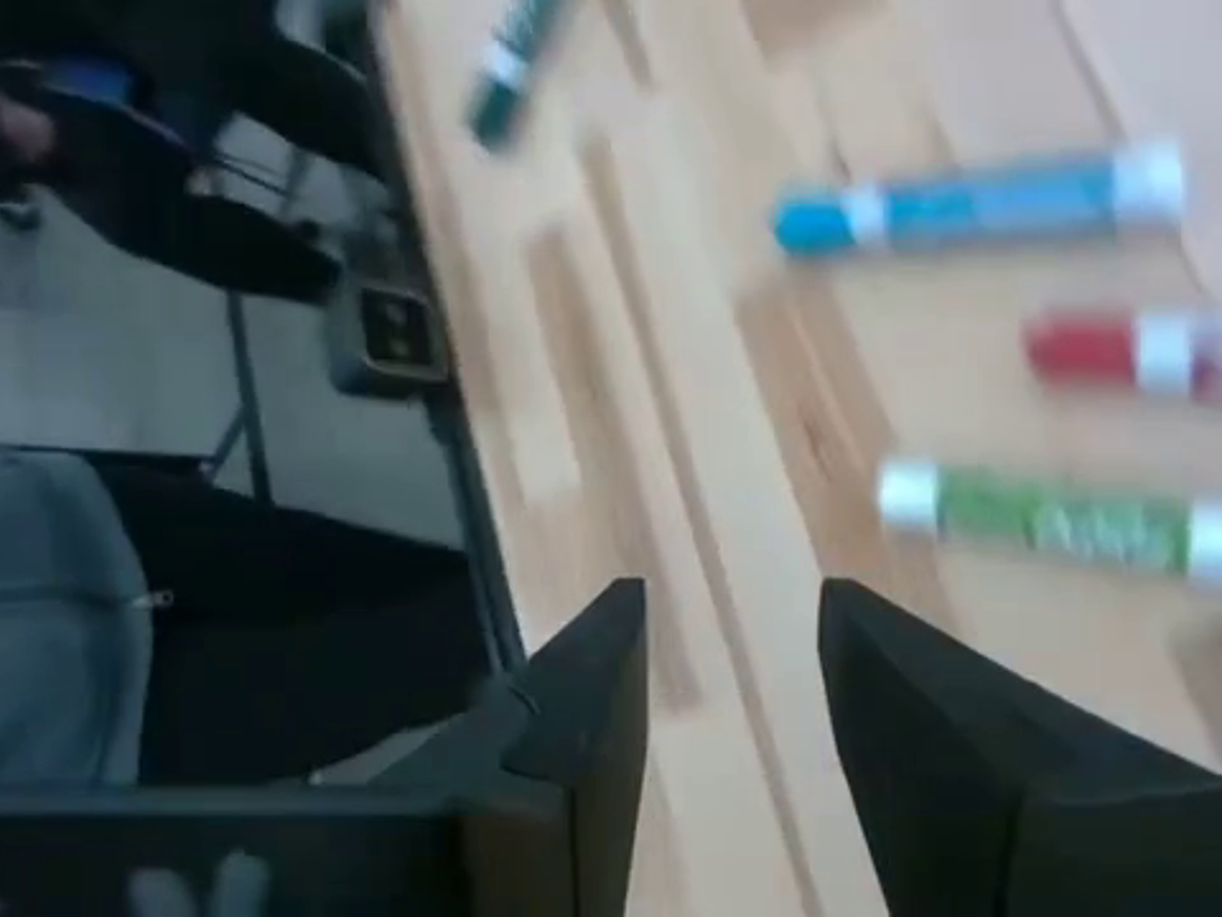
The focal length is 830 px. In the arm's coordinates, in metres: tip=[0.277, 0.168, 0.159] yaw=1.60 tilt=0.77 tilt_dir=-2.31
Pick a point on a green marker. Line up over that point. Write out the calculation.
Green marker: at (1123, 533)
Going straight down, the gripper lands at: (1009, 594)
Error right in the image ≈ 0.031 m
Error up in the image ≈ 0.016 m
Image right, in the arm's axes = (cos(yaw), sin(yaw)) = (cos(1.60), sin(1.60)) = (-0.029, 1.000)
Image up, in the arm's axes = (-sin(yaw), cos(yaw)) = (-1.000, -0.029)
Move = error right · image right + error up · image up = 0.031 · (-0.029, 1.000) + 0.016 · (-1.000, -0.029) = (-0.017, 0.031) m
New position = tip + move = (0.277, 0.168) + (-0.017, 0.031) = (0.260, 0.199) m
Distance to move = √((-0.017)² + 0.031²) = 0.035 m
Lined up to begin with (within 0.02 m)? 0.035 ≥ 0.02, so no
